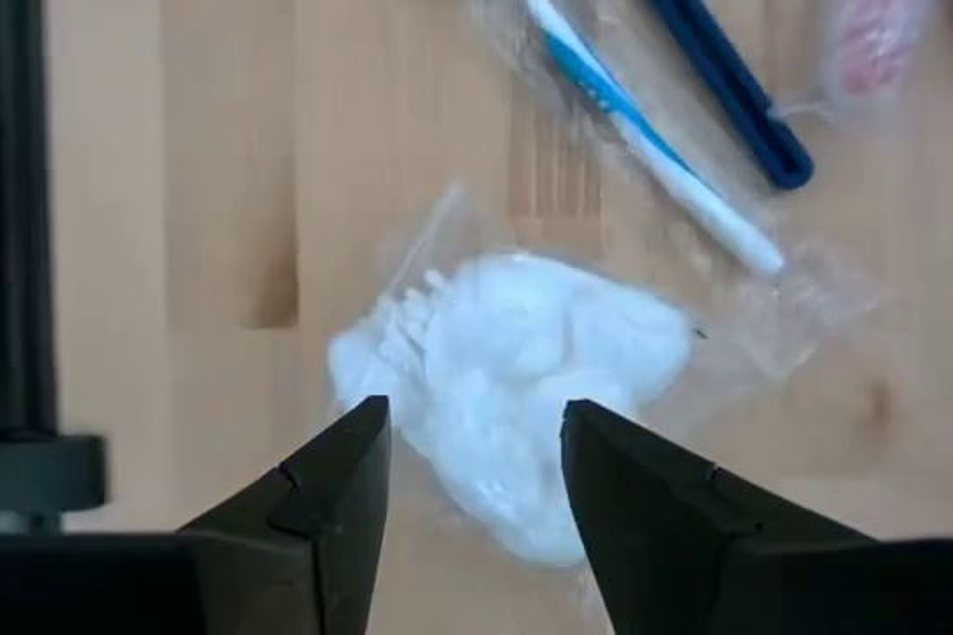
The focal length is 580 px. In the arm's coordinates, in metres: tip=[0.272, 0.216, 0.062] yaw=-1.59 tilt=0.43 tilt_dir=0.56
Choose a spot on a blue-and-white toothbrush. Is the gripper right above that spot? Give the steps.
Blue-and-white toothbrush: pixel (742, 239)
Going straight down, the gripper lands at: (500, 388)
Error right in the image ≈ 0.063 m
Error up in the image ≈ 0.040 m
Image right, in the arm's axes = (cos(yaw), sin(yaw)) = (cos(-1.59), sin(-1.59)) = (-0.019, -1.000)
Image up, in the arm's axes = (-sin(yaw), cos(yaw)) = (1.000, -0.019)
Move = error right · image right + error up · image up = 0.063 · (-0.019, -1.000) + 0.040 · (1.000, -0.019) = (0.039, -0.064) m
New position = tip + move = (0.272, 0.216) + (0.039, -0.064) = (0.311, 0.152) m
Length of the move = √(0.039² + (-0.064)²) = 0.075 m
Lined up (within 0.02 m)? 0.075 ≥ 0.02, so no
